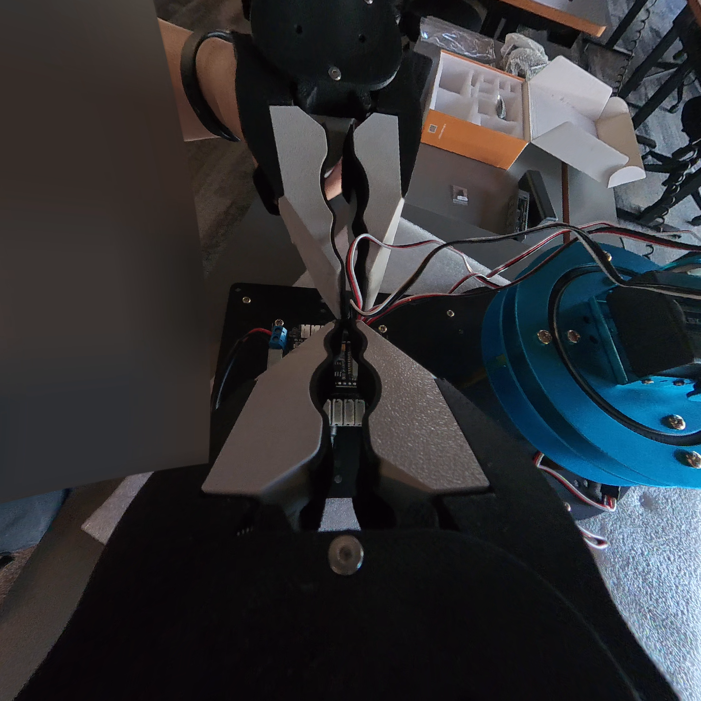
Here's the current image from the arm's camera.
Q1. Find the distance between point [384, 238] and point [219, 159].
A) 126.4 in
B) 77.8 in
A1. B

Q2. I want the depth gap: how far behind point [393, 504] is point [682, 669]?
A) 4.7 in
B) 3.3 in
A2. B

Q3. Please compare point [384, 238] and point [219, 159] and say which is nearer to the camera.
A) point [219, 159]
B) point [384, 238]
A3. B

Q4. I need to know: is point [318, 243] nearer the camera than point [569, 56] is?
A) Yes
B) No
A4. A

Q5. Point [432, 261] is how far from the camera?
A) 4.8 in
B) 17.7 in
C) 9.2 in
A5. C

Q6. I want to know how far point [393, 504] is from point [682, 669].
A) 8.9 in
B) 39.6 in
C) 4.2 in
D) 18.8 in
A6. A

